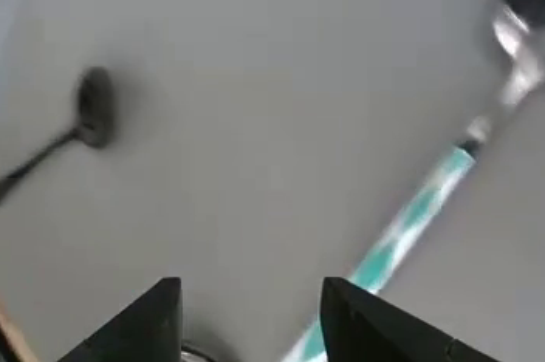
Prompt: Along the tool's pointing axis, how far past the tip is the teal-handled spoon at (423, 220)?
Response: 2.7 inches more.

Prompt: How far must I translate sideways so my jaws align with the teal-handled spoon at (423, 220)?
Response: Close to 2.4 inches to the right.

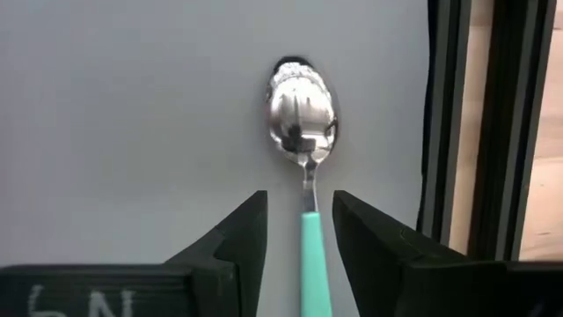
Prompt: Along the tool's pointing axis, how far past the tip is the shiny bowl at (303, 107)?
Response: 2.4 inches more.

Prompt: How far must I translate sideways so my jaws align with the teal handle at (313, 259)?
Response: Close to 0.4 inches to the right.

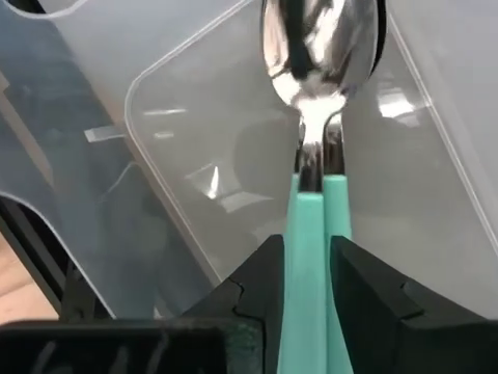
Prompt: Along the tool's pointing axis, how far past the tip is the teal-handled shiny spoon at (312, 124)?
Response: 0.5 inches more.

